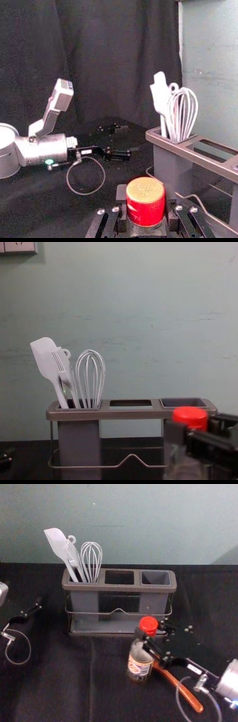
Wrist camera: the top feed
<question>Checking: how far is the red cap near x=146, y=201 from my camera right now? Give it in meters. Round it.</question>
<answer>Its depth is about 0.13 meters.</answer>
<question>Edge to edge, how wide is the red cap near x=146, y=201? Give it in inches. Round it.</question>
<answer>About 1 inch.</answer>
